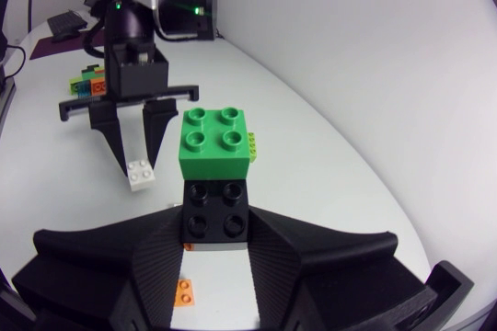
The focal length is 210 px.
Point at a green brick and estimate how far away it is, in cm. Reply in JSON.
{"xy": [213, 153], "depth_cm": 9.0}
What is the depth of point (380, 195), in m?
0.449
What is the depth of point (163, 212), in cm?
8.2
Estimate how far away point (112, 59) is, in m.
0.156
